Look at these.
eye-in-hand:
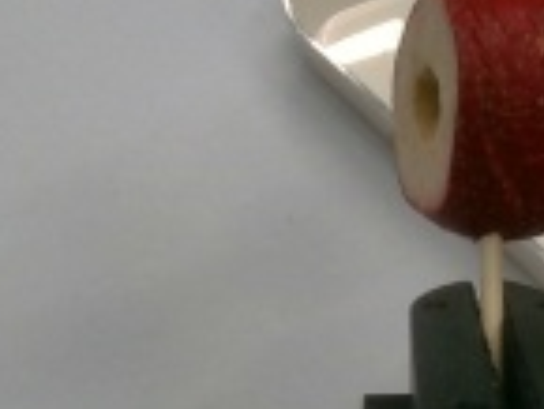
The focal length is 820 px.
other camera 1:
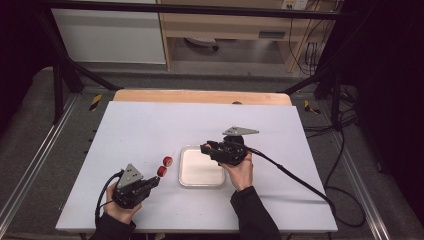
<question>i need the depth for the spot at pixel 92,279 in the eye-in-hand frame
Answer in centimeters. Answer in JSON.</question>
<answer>{"answer_cm": 19.5}</answer>
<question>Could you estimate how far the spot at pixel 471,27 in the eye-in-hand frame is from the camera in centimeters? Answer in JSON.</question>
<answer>{"answer_cm": 7.7}</answer>
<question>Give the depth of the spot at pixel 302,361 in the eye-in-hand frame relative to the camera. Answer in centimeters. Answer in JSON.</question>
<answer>{"answer_cm": 17.6}</answer>
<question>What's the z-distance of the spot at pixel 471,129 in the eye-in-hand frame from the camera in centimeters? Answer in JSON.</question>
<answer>{"answer_cm": 7.7}</answer>
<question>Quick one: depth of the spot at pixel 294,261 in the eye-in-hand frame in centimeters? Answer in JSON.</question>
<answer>{"answer_cm": 19.6}</answer>
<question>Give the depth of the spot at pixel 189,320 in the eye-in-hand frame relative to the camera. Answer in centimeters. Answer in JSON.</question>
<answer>{"answer_cm": 18.6}</answer>
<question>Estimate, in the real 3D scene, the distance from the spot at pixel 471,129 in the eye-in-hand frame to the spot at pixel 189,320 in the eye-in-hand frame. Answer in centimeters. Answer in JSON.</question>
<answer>{"answer_cm": 12.0}</answer>
